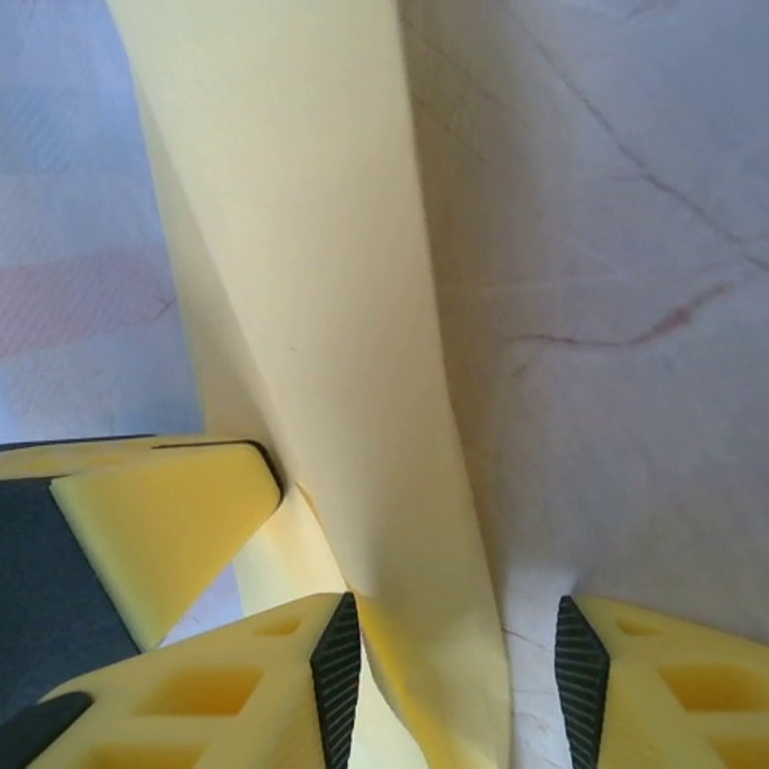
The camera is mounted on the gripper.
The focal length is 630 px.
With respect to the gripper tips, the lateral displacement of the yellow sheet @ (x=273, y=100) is 1.2in left.
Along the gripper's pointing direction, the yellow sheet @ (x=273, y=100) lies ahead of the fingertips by 1.7in.
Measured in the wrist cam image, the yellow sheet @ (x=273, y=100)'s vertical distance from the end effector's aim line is 2.7in up.
